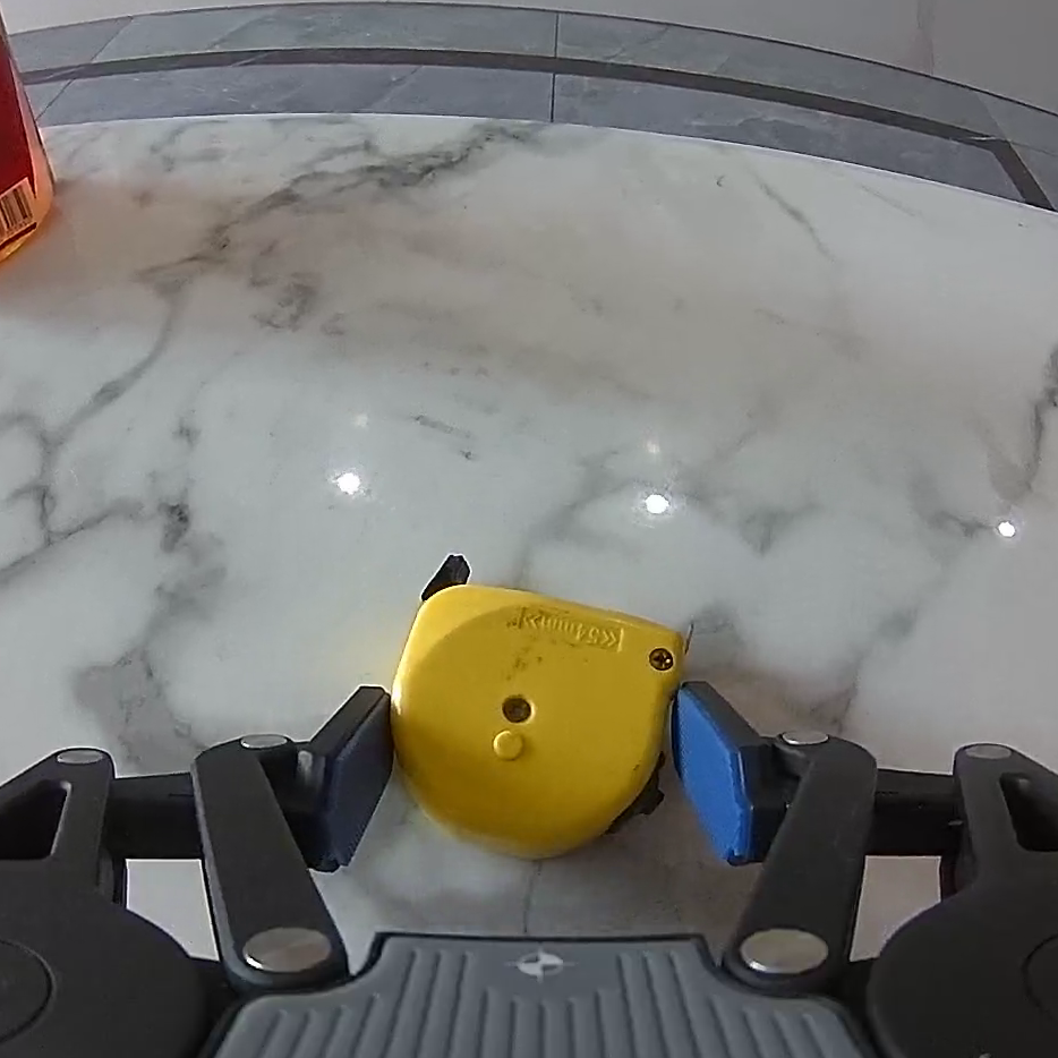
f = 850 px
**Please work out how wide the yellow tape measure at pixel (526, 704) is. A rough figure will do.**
2 inches.

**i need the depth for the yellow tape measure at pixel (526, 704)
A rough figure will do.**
6 inches.

